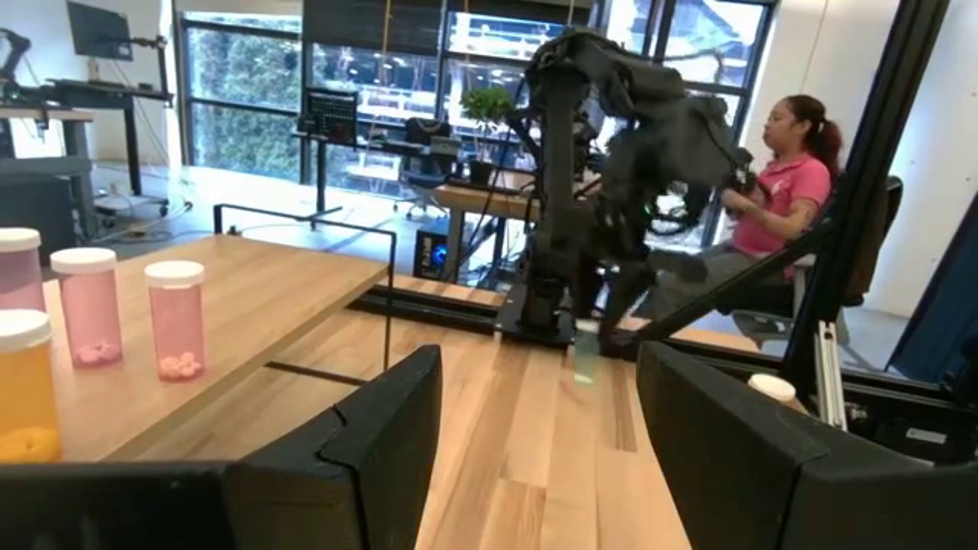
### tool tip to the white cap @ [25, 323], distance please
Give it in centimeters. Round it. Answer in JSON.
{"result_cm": 21}

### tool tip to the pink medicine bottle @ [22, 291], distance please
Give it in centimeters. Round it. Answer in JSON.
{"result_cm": 32}

